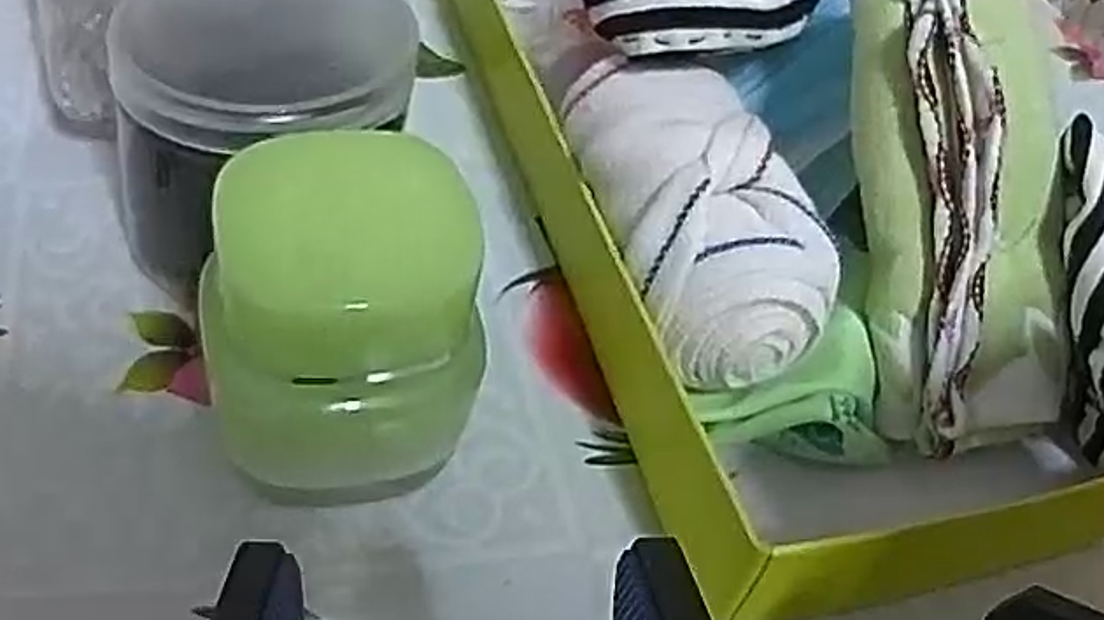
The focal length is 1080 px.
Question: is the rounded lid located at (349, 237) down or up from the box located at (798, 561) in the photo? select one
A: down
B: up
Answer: B

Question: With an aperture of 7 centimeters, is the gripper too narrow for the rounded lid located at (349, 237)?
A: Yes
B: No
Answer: B

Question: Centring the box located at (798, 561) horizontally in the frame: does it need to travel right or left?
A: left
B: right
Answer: A

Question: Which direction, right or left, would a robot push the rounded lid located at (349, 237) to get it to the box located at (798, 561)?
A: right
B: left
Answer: A

